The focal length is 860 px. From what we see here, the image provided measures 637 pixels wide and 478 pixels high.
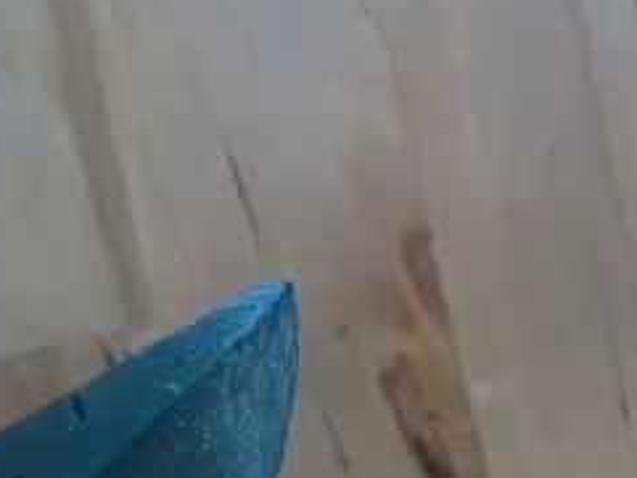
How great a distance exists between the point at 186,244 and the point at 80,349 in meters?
0.02

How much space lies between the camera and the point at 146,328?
0.465 feet

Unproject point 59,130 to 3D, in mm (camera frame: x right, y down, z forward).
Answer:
(-39, -17, 143)

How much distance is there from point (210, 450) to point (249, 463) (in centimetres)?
1.1

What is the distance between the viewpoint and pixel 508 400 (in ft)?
0.46

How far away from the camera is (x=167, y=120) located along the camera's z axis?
0.14m

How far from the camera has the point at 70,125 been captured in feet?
0.47

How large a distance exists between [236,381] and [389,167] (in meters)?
0.06

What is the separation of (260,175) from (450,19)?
4.1 cm

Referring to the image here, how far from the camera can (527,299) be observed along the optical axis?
139 millimetres

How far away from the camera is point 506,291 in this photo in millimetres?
139

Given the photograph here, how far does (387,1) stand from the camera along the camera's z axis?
0.14m

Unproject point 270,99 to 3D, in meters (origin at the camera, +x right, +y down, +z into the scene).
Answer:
(-0.007, -0.023, 0.142)

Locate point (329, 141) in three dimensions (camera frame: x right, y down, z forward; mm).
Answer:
(2, -16, 141)

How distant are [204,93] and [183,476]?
0.08 meters

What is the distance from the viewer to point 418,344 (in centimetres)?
14.0

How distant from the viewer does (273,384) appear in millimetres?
101
